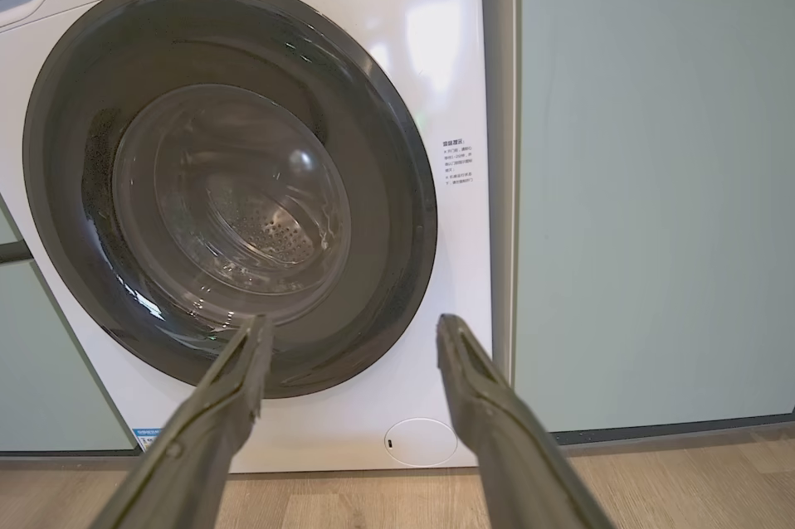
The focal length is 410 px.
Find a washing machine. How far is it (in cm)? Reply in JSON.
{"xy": [224, 113], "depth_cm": 46.3}
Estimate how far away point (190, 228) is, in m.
0.544
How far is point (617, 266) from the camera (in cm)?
50.5
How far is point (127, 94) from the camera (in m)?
0.444
